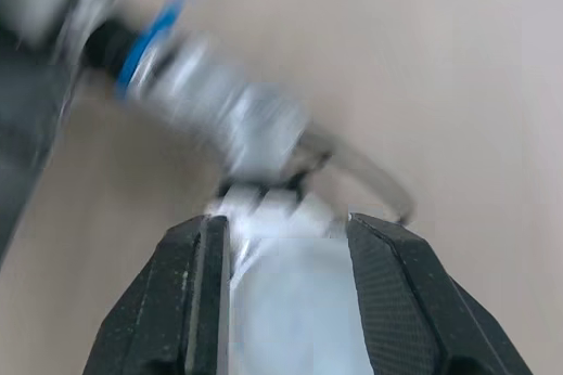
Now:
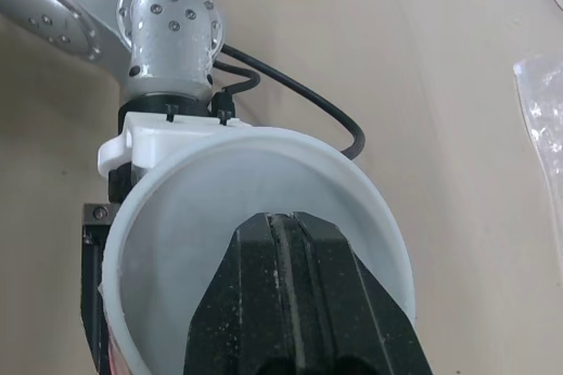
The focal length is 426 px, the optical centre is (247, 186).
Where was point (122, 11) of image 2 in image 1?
[223, 116]
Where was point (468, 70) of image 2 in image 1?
[527, 142]
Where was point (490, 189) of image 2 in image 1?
[544, 257]
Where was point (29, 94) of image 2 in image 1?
[150, 169]
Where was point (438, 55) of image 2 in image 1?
[497, 128]
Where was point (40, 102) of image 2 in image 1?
[157, 175]
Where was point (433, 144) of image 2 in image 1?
[486, 213]
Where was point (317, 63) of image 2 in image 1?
[379, 139]
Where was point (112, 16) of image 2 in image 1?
[216, 121]
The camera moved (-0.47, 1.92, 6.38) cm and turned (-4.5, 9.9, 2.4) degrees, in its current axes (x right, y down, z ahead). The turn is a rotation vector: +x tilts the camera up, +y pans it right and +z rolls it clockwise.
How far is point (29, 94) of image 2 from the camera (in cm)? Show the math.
In image 1: (150, 169)
Lens distortion: small
Without the rotation = (150, 169) rotated by (4.5, -9.9, -2.4) degrees = (66, 139)
Parallax in y = 139 − 94 = 45 px
Pixels from centre = 139 − 186 = -47 px
Depth = (focal length × move down − pixels from centre × move ahead) ÷ parallax = (426 × 1.92 − (-47) × 6.38) ÷ 45 = (817.92 − (-299.86)) ÷ 45 = 1117.78 ÷ 45 = 24.8 cm
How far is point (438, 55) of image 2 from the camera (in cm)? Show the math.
In image 1: (497, 128)
Lens distortion: small
Without the rotation = (497, 128) rotated by (4.5, -9.9, -2.4) degrees = (406, 91)
Parallax in y = 91 − 55 = 36 px
Pixels from centre = 91 − 186 = -95 px
Depth = (focal length × move down − pixels from centre × move ahead) ÷ parallax = (426 × 1.92 − (-95) × 6.38) ÷ 36 = (817.92 − (-606.1)) ÷ 36 = 1424.02 ÷ 36 = 39.6 cm
